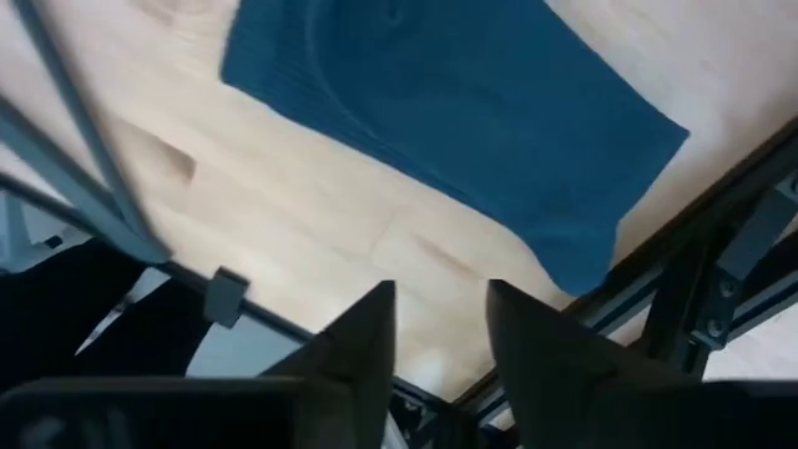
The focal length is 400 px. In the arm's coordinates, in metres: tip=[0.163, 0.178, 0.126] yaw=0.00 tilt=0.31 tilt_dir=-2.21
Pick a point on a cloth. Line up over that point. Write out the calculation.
Cloth: pixel (461, 112)
Going straight down, the gripper lands at: (466, 131)
Offset right in the image ≈ -0.004 m
Offset up in the image ≈ 0.009 m
Image right, in the arm's axes = (cos(yaw), sin(yaw)) = (cos(0.00), sin(0.00)) = (1.000, 0.000)
Image up, in the arm's axes = (-sin(yaw), cos(yaw)) = (0.000, 1.000)
Move = offset right · image right + offset up · image up = -0.004 · (1.000, 0.000) + 0.009 · (0.000, 1.000) = (-0.004, 0.009) m
Goal = tip + move = (0.163, 0.178) + (-0.004, 0.009) = (0.159, 0.187) m
Length of the move = √((-0.004)² + 0.009²) = 0.010 m
Lined up already (within 0.02 m)? 0.010 < 0.02, so yes
